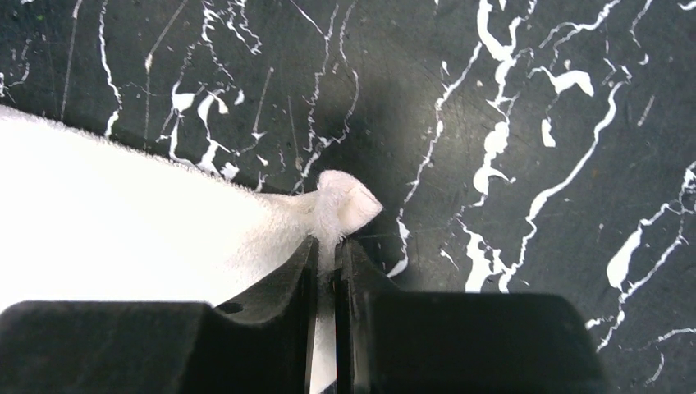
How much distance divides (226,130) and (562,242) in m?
0.147

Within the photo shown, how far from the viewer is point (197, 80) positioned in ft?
0.467

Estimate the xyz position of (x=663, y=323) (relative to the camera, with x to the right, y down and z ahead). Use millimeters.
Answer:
(137, 53, 153)

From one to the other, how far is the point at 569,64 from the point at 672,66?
0.121ft

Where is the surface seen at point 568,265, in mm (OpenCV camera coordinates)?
(93, 27, 150)

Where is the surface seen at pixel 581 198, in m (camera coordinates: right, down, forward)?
(0.094, -0.001, 0.143)

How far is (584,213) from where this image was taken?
0.144 meters

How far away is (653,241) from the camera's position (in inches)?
5.71

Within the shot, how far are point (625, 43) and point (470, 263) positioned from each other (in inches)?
3.95

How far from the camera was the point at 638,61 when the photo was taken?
130mm

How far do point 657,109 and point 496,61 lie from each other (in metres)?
0.064

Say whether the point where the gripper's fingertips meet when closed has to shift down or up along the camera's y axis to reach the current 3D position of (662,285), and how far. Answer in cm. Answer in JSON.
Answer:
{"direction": "down", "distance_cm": 1.9}

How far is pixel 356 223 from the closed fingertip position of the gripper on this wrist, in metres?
0.014

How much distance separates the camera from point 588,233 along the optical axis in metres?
0.146

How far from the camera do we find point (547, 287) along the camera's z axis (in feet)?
0.500

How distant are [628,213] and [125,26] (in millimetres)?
215

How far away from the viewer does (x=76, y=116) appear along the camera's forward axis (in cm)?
14.9

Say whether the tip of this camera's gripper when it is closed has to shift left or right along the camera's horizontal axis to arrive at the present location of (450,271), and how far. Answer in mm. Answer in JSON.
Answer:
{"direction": "right", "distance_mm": 52}

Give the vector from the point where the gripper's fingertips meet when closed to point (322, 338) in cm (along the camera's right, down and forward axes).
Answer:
(-0.3, 4.3, 0.6)

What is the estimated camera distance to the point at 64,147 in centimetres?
14.9

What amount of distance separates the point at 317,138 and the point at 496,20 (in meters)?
0.080

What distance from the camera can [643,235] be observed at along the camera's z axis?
0.145 meters
